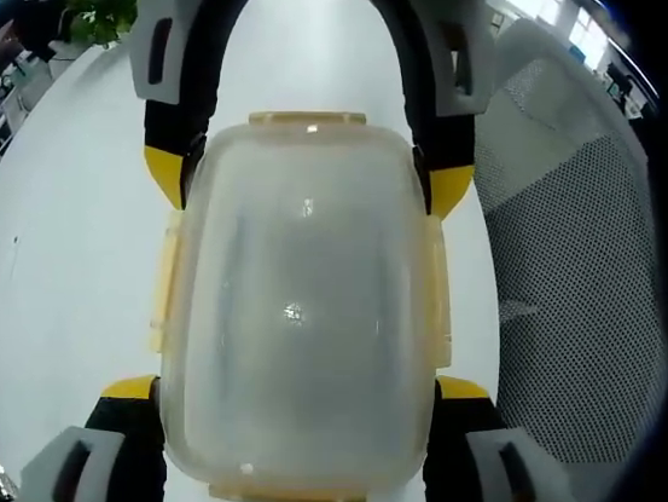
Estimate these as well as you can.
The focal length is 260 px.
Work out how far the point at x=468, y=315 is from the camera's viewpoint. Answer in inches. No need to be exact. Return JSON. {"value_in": 6}
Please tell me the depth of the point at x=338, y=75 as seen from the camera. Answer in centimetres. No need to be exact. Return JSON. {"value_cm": 25}
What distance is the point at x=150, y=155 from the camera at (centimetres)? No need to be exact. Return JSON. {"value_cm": 9}
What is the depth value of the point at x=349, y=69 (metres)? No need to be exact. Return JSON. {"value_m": 0.25}
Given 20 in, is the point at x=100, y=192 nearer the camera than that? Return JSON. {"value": true}
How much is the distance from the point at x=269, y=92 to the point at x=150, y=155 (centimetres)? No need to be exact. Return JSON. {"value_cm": 19}
